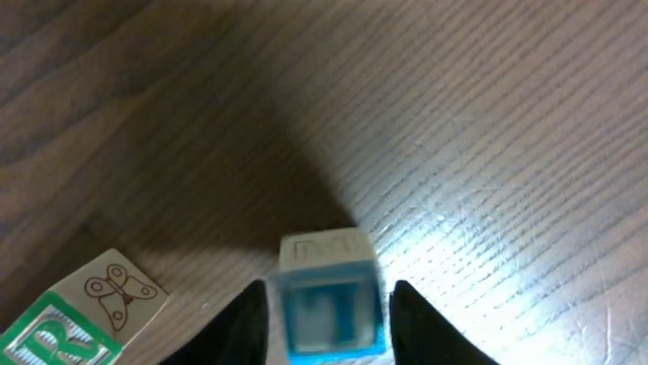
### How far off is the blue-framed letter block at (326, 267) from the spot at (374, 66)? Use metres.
About 0.069 m

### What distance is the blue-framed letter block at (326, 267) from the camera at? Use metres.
About 0.091 m

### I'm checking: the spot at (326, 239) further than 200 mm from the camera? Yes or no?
No

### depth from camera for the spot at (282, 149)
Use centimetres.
About 11.7 cm

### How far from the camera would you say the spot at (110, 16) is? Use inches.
About 4.2 in

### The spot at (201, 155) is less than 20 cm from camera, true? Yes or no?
Yes

